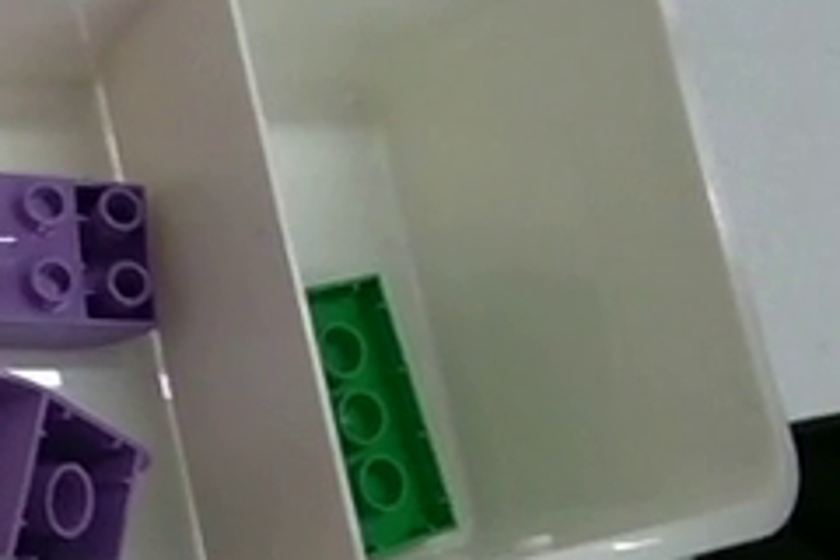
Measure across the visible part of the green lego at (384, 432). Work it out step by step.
True size ~ 6.4 cm
Endpoints: (347, 281), (413, 545)
Size in pixels = sqrt((413 - 347)**2 + (545 - 281)**2) = 272 px
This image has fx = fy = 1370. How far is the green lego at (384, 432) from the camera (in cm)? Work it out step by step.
Distance from the camera = focal length * true size / size in pixels = 1370 * 6.4 / 272 = 32.2 cm
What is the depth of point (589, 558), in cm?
23.9
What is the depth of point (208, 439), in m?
0.281
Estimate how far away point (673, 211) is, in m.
0.280
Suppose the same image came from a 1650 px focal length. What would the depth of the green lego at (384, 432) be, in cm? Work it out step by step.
Distance from the camera = focal length * true size / size in pixels = 1650 * 6.4 / 272 = 38.8 cm
